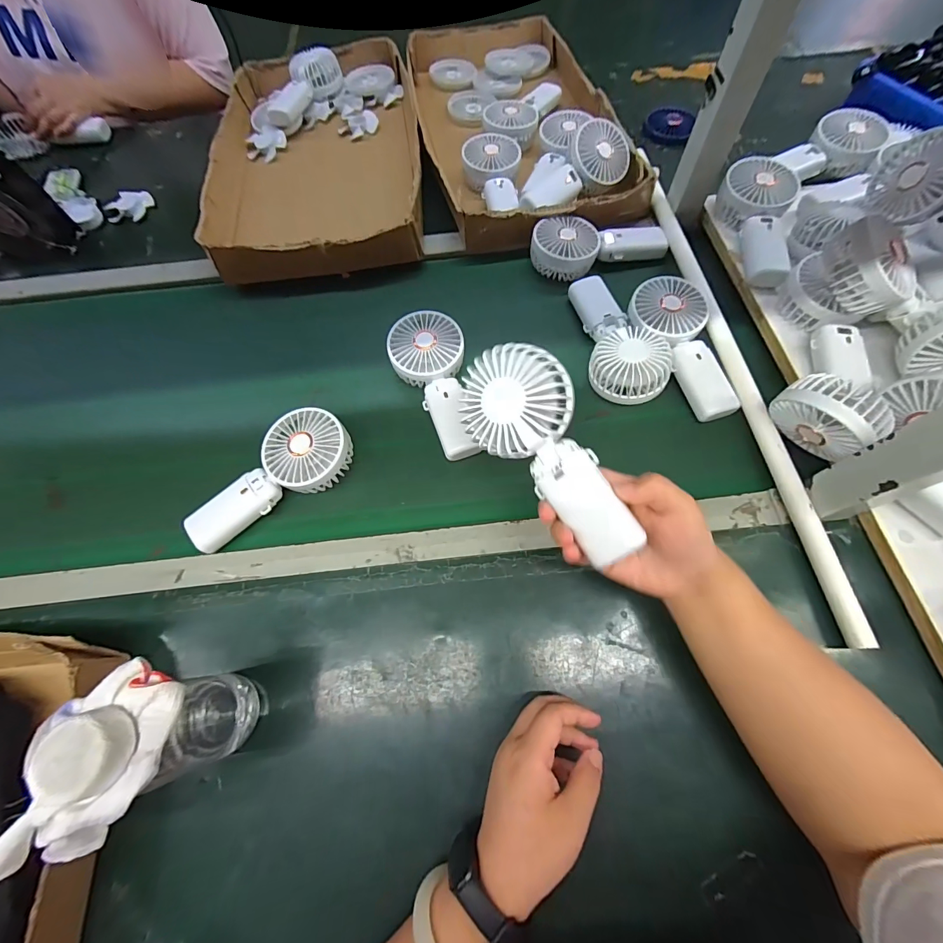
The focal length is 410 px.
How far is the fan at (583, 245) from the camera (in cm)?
54.7
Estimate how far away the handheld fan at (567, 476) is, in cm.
30.6
